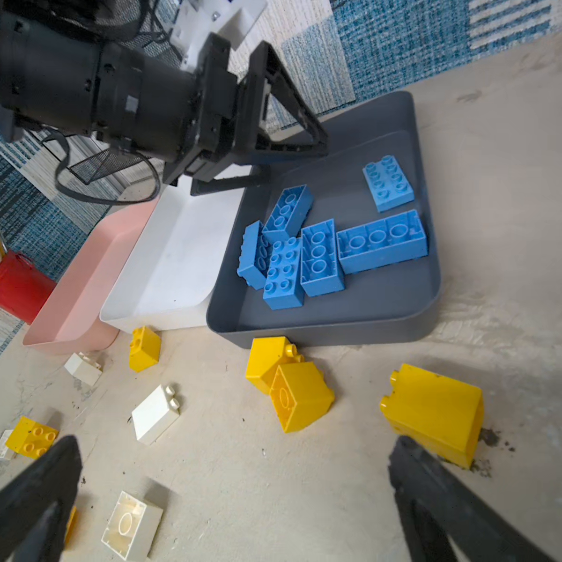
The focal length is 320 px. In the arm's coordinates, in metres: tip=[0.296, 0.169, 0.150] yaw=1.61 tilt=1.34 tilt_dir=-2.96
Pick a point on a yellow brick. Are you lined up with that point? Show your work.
Yellow brick: at (434, 413)
Going straight down, the gripper lands at: (361, 543)
Gap right in the image ≈ 0.060 m
Gap up in the image ≈ 0.040 m
Image right, in the arm's axes = (cos(yaw), sin(yaw)) = (cos(1.61), sin(1.61)) = (-0.039, 0.999)
Image up, in the arm's axes = (-sin(yaw), cos(yaw)) = (-0.999, -0.039)
Move = gap right · image right + gap up · image up = 0.060 · (-0.039, 0.999) + 0.040 · (-0.999, -0.039) = (-0.042, 0.058) m
New position = tip + move = (0.296, 0.169) + (-0.042, 0.058) = (0.254, 0.227) m
Length of the move = √((-0.042)² + 0.058²) = 0.072 m
Lined up (within 0.02 m)? 0.072 ≥ 0.02, so no
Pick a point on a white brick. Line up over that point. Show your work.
White brick: at (130, 526)
Going straight down, the gripper lands at: (361, 543)
Gap right in the image ≈ -0.155 m
Gap up in the image ≈ 0.022 m
Image right, in the arm's axes = (cos(yaw), sin(yaw)) = (cos(1.61), sin(1.61)) = (-0.039, 0.999)
Image up, in the arm's axes = (-sin(yaw), cos(yaw)) = (-0.999, -0.039)
Move = gap right · image right + gap up · image up = -0.155 · (-0.039, 0.999) + 0.022 · (-0.999, -0.039) = (-0.016, -0.156) m
New position = tip + move = (0.296, 0.169) + (-0.016, -0.156) = (0.280, 0.013) m
Length of the move = √((-0.016)² + (-0.156)²) = 0.157 m
Lined up before moving (within 0.02 m)? 0.157 ≥ 0.02, so no
